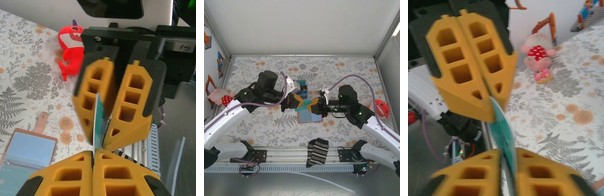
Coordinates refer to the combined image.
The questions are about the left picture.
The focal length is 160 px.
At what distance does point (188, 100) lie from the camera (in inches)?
26.28

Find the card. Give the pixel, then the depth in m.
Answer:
(97, 123), 0.109 m

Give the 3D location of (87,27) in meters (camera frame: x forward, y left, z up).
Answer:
(0.721, 0.047, 0.320)

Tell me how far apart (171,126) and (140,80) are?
1.646ft

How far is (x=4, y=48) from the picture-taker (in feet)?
1.668

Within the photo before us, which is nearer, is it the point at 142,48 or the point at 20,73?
the point at 142,48

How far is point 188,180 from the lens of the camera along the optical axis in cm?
45.3

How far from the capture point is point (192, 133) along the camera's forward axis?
1.854 feet

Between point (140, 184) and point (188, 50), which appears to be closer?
point (140, 184)

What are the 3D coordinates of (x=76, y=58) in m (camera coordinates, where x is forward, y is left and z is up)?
(0.521, 0.072, 0.130)

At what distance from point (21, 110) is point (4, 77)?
124 millimetres

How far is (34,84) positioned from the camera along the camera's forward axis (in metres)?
0.467

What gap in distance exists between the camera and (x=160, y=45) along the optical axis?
0.380 feet

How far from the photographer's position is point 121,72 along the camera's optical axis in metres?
0.152

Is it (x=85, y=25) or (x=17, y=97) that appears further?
(x=85, y=25)

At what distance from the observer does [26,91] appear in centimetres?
44.5

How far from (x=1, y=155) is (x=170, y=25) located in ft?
1.254

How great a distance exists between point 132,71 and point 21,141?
0.331 m
